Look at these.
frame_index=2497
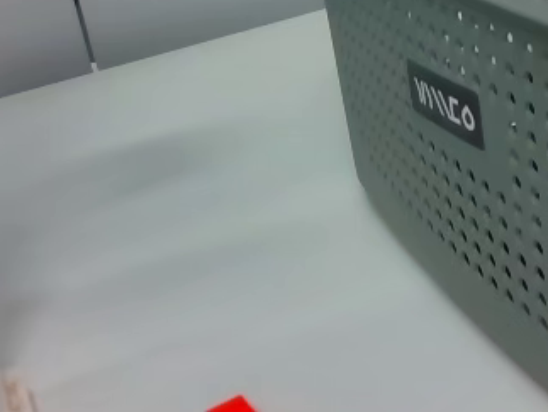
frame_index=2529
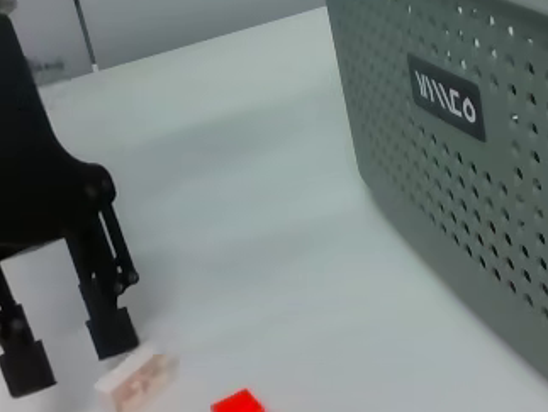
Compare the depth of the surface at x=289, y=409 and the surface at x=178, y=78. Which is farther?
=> surface at x=178, y=78
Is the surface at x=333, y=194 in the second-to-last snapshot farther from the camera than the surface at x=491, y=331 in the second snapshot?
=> Yes
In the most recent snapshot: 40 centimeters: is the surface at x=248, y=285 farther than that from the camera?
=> Yes
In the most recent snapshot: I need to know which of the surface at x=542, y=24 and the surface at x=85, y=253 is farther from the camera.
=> surface at x=85, y=253
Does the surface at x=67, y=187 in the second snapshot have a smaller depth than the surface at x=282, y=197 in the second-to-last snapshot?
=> Yes
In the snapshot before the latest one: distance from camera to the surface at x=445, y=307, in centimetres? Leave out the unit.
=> 44.7
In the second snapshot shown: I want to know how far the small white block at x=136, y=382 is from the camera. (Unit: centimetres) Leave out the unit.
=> 43.8
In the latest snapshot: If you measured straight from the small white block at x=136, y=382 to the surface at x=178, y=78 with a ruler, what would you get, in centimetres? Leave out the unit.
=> 35.1
